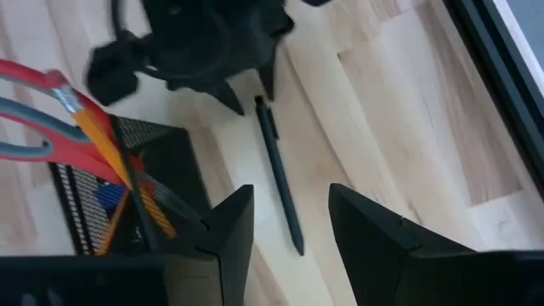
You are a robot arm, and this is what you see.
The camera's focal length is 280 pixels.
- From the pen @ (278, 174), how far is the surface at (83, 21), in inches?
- 10.3 inches
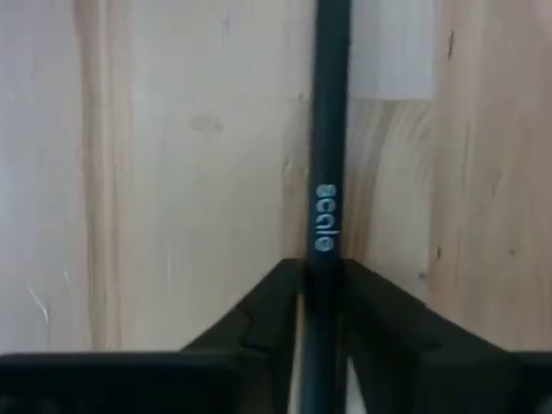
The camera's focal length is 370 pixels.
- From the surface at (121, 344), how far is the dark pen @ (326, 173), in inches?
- 2.8 inches
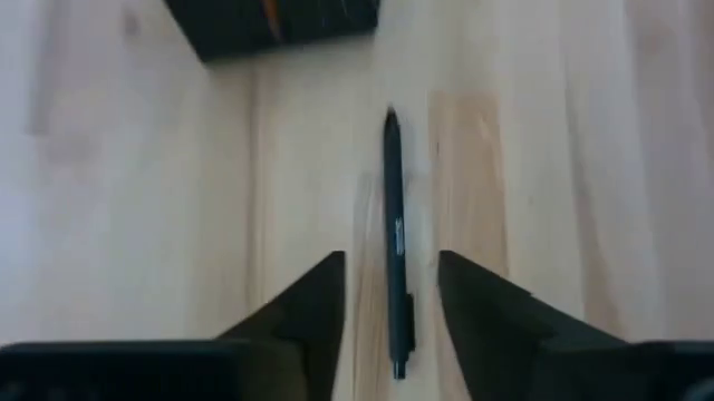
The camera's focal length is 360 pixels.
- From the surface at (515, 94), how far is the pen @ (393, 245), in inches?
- 4.9 inches
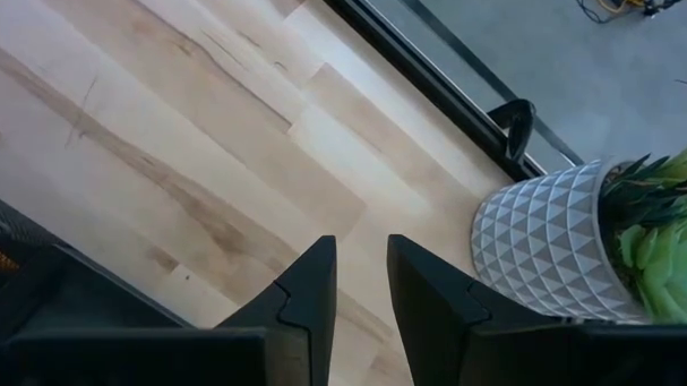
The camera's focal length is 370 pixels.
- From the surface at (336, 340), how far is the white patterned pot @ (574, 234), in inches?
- 7.9 inches
